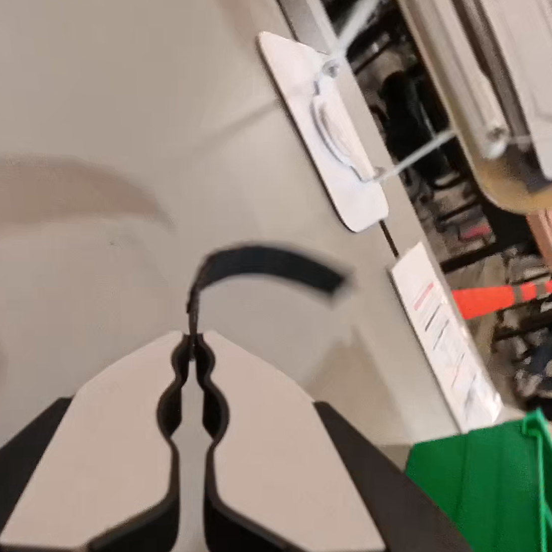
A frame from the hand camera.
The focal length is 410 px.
Query: I'd like to know which is nearer the camera: the white tag plate at x=323, y=131 or the pale tabletop at x=25, y=84.
Options: the white tag plate | the pale tabletop
Result: the pale tabletop
Query: So how far is the pale tabletop at x=25, y=84 from the white tag plate at x=323, y=131?
Options: 34.4 cm | 17.1 cm
Result: 34.4 cm
Query: quick check: the spot at x=516, y=507 or the black strap at x=265, y=269 closer to cam?
Options: the spot at x=516, y=507 | the black strap at x=265, y=269
Result: the black strap at x=265, y=269
Query: From the camera's point of view, is the spot at x=344, y=506 more than 3.8 cm away?
Options: No | Yes
Result: Yes
